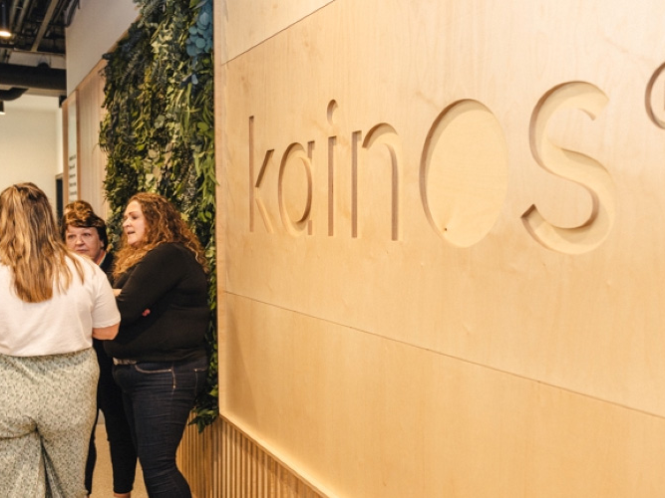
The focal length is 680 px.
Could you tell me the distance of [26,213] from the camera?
87.5 inches

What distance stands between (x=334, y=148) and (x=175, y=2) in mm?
1607

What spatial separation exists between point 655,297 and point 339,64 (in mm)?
1198

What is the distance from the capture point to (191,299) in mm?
2753

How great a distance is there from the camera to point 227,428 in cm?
305

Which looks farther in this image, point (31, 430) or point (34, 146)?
point (34, 146)

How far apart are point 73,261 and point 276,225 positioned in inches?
28.5

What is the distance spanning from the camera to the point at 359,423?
79.3 inches

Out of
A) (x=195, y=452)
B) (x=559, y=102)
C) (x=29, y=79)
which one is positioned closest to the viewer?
(x=559, y=102)

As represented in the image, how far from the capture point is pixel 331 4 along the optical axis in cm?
206

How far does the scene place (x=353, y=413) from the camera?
6.71ft

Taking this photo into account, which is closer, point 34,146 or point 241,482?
point 241,482

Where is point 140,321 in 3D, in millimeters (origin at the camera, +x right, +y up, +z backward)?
(-770, -289, -2678)

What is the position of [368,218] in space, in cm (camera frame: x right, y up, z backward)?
(10, 9, -191)

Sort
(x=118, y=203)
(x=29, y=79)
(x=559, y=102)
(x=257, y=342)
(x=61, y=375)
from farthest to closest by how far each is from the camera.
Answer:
(x=29, y=79) > (x=118, y=203) > (x=257, y=342) > (x=61, y=375) > (x=559, y=102)

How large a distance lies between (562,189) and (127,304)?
69.4 inches

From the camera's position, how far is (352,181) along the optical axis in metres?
1.99

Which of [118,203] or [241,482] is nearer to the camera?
[241,482]

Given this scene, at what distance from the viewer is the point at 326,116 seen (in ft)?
6.94

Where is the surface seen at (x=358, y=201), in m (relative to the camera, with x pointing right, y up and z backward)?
(0.07, 0.14, -1.96)

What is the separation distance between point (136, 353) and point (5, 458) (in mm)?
626

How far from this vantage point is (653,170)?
1.16 meters

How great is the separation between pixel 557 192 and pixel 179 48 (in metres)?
2.31
